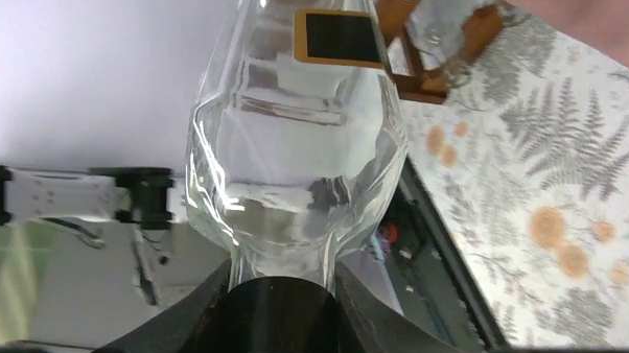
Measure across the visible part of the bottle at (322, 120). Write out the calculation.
Real span ≈ 6.1 cm
Edge pixels: (192, 115), (399, 123)
Apparent span = sqrt((399 - 192)^2 + (123 - 115)^2) = 207 px
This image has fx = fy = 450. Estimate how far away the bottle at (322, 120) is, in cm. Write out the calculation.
Distance = focal length * real span / apparent span = 450 * 6.1 / 207 = 13.3 cm
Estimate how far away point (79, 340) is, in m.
2.185
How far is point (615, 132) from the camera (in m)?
0.372
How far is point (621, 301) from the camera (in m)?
0.361
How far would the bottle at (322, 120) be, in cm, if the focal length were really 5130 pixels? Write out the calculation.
Distance = focal length * real span / apparent span = 5130 * 6.1 / 207 = 151.2 cm
